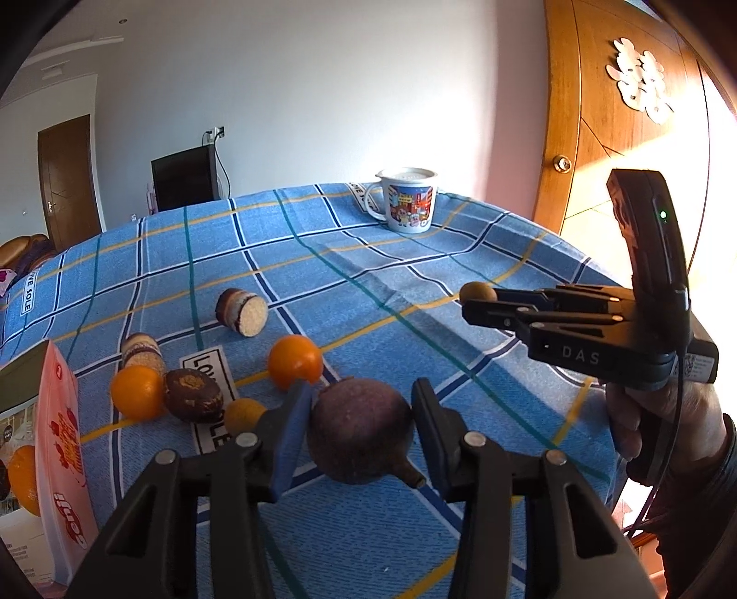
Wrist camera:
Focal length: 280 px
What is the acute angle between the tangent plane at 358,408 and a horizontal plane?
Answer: ~8 deg.
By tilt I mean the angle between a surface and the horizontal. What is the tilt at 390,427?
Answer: ~25 deg.
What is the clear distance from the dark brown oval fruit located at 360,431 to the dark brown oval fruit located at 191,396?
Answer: ~6 centimetres.
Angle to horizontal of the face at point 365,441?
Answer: ~34 deg.
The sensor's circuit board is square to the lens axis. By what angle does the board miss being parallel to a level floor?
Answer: ~58 deg.
